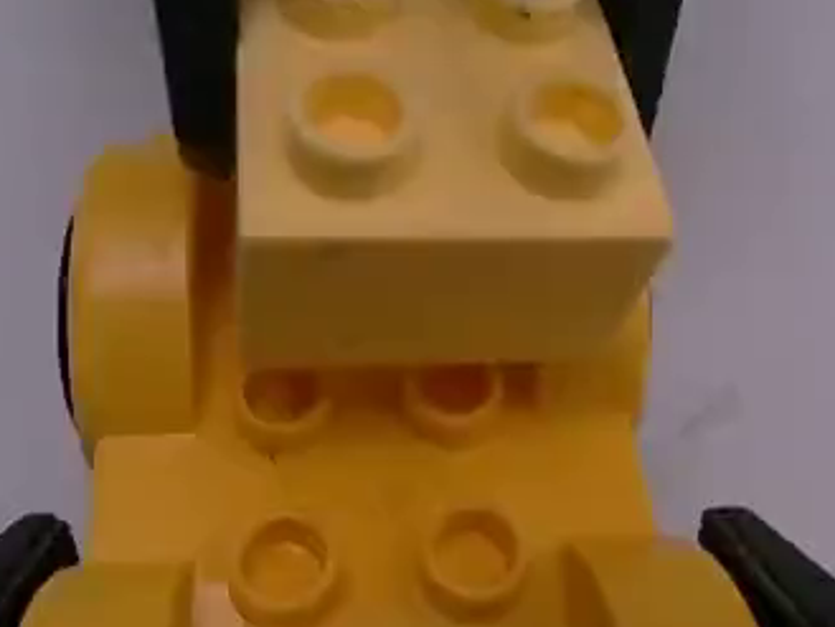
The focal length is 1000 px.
Calculate the gripper-frame translation, excluding approach, that aligns the gripper with the block at pixel (453, 196). In meters, please. -> The offset is 0.004 m to the right and 0.041 m up.
